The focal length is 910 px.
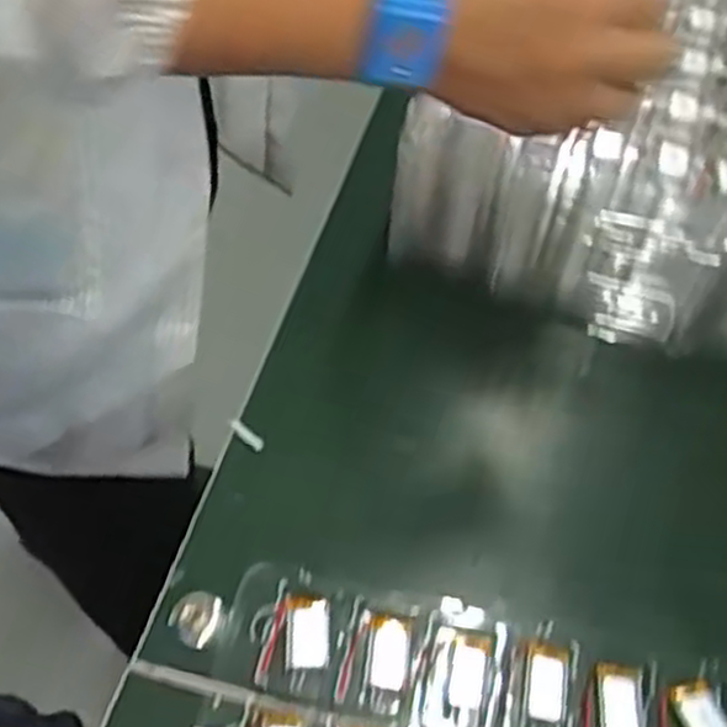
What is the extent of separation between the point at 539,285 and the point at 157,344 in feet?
0.78

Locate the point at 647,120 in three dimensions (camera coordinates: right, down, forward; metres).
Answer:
(0.169, -0.145, 0.531)

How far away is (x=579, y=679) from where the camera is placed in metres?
0.43

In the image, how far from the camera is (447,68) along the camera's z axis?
0.35m

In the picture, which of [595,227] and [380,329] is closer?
[595,227]

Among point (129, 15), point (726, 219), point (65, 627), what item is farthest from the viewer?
point (65, 627)

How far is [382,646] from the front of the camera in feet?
1.43

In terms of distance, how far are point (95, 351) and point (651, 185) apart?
0.34 meters

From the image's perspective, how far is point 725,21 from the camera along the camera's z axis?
58.8 centimetres

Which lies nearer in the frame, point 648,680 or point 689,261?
point 648,680

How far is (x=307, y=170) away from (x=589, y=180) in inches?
13.66

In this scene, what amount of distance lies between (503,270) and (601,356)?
82 mm

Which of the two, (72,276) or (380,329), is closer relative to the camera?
(72,276)

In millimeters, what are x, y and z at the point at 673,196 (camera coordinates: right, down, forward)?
(170, -92, 492)

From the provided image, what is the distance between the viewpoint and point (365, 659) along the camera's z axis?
431mm

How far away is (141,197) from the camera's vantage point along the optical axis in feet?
1.62

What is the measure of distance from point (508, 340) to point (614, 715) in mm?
246

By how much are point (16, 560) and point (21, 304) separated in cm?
74.8

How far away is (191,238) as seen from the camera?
522 millimetres

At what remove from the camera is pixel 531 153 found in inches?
19.41

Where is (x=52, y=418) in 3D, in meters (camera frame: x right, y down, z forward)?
(-0.207, 0.036, 0.619)

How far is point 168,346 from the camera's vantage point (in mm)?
571

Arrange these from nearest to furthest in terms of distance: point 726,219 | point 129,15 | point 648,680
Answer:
point 129,15
point 648,680
point 726,219
